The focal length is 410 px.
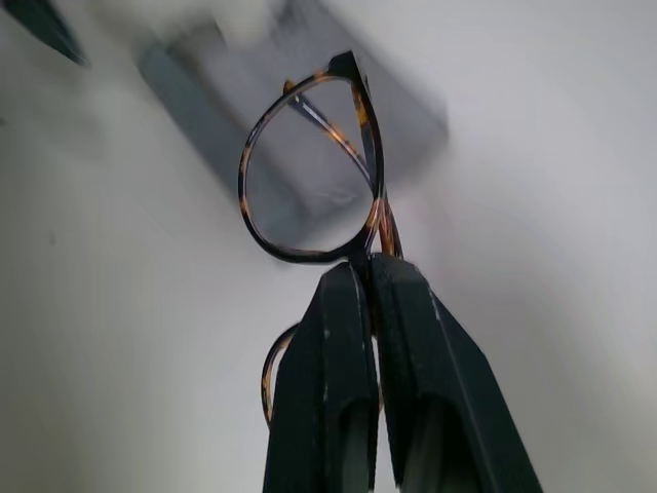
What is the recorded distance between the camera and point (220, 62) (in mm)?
276

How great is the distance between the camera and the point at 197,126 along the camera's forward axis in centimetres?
25.3

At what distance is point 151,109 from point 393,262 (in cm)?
23.1

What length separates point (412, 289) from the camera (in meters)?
0.07

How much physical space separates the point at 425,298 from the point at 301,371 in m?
0.03

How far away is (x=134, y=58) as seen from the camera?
272mm

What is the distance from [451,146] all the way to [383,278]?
201 millimetres

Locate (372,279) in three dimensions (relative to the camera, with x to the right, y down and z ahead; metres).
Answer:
(0.010, 0.007, 0.086)

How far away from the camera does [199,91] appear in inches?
10.41

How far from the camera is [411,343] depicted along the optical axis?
6.5 centimetres

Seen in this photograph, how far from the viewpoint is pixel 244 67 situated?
0.28 metres

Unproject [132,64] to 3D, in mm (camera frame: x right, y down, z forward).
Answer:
(-128, -123, 270)

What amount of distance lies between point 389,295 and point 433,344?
0.044ft

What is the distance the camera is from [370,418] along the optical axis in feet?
0.20

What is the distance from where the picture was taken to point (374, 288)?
83 millimetres

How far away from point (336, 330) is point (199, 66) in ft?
0.86

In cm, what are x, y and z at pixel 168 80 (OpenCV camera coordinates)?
(-10.2, -11.0, 26.7)
